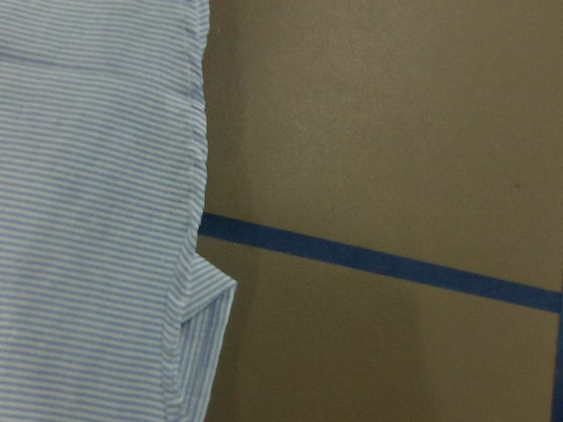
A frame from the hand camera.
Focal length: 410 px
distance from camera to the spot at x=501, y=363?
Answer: 18.3 cm
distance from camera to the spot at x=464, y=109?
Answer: 20.1 cm
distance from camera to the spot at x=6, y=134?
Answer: 15.1 cm
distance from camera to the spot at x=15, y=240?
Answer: 14.4 cm
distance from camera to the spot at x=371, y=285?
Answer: 17.9 cm
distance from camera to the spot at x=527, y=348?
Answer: 18.6 cm
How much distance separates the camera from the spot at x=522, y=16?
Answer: 21.6 cm
